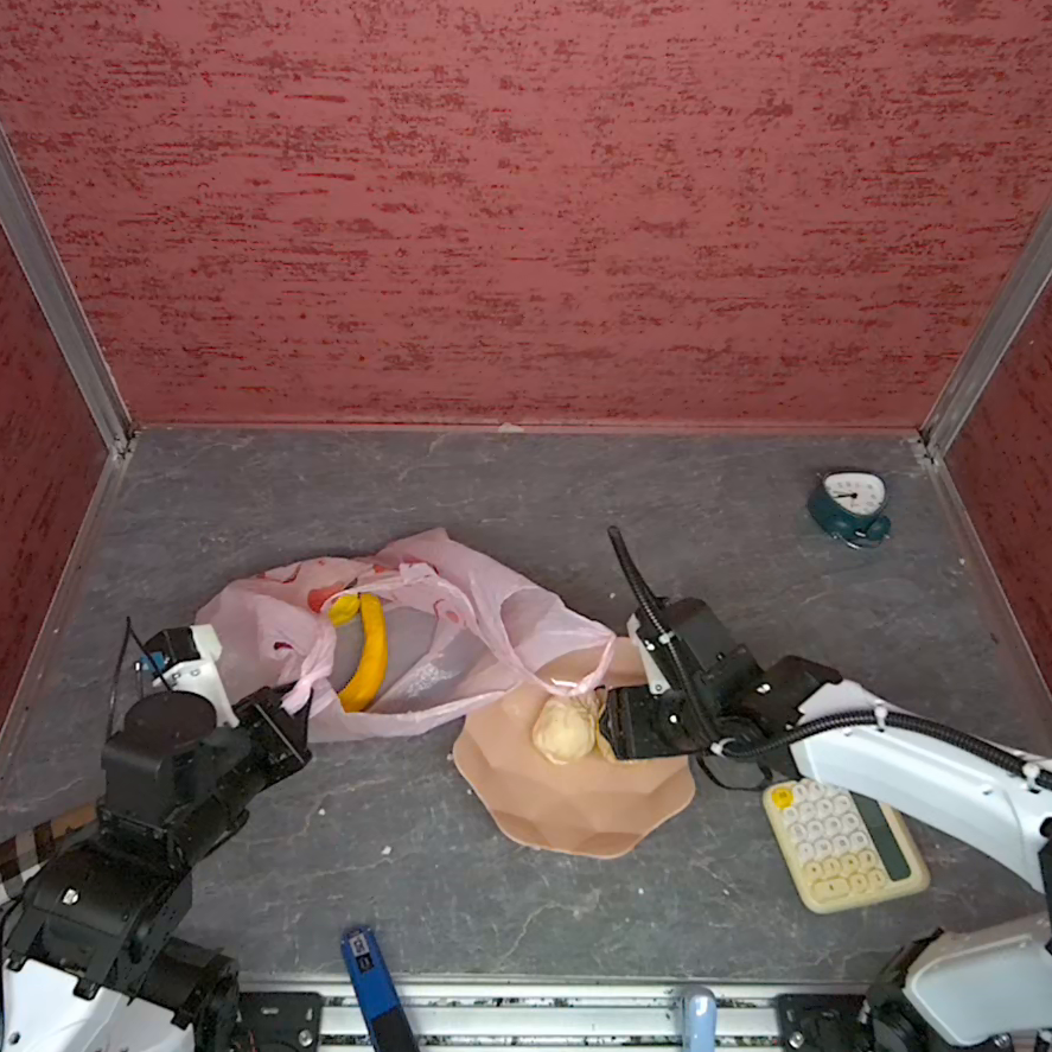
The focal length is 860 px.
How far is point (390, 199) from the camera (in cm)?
98.5
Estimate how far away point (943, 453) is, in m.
1.276
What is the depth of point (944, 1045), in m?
0.635
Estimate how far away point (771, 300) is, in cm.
109.7
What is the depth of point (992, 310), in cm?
109.4
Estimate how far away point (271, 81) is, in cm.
88.2
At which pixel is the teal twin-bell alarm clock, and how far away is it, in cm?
(849, 507), 110.1 cm
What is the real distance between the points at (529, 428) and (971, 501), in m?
0.634
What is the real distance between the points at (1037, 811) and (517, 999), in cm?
51.0
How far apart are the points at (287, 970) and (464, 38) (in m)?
0.908
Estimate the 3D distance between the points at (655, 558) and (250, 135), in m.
0.688
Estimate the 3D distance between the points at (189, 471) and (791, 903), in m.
0.904
